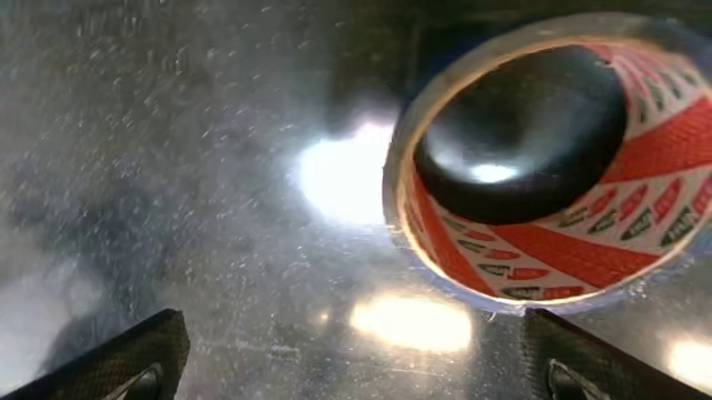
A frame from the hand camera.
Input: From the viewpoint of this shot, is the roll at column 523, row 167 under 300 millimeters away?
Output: Yes
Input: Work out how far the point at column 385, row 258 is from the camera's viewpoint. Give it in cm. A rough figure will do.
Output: About 18 centimeters.
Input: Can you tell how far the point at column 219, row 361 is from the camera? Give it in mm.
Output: Estimated at 242 millimeters.
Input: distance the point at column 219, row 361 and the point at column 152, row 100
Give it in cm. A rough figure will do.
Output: roughly 17 centimeters
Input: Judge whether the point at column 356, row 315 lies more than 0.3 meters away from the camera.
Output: No
